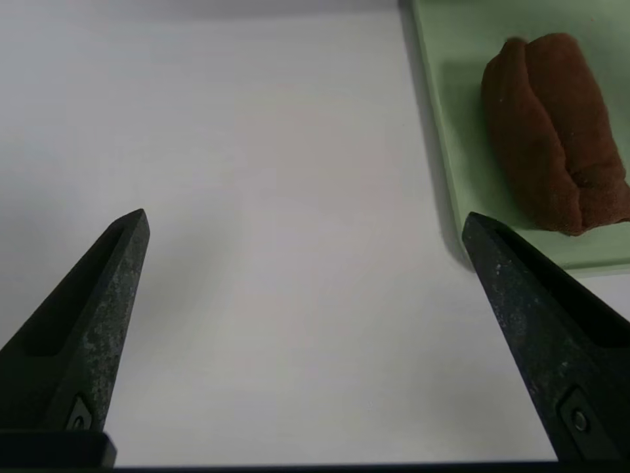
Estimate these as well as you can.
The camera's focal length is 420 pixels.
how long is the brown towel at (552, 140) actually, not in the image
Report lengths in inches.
5 inches
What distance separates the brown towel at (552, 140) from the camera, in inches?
10 inches
